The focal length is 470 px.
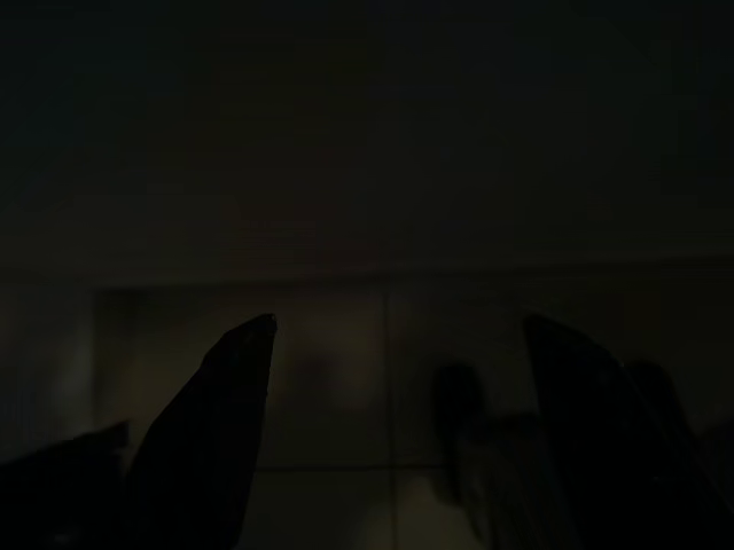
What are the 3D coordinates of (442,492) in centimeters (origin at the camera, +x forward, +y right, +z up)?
(60.9, 9.4, -28.7)

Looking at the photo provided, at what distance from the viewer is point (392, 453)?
62.2 centimetres

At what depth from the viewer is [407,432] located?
625 mm

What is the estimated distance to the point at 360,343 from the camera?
0.65 m

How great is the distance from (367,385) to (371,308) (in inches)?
4.14

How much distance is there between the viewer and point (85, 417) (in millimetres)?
579

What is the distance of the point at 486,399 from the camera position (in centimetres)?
62.0

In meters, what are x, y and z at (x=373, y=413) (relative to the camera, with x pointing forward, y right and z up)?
(0.636, 0.004, -0.191)

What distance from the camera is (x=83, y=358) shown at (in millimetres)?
578

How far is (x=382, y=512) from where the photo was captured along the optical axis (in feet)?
2.00

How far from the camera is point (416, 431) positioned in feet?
2.05

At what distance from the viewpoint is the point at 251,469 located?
0.295 ft

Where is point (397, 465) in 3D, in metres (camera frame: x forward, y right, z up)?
(0.620, 0.036, -0.257)
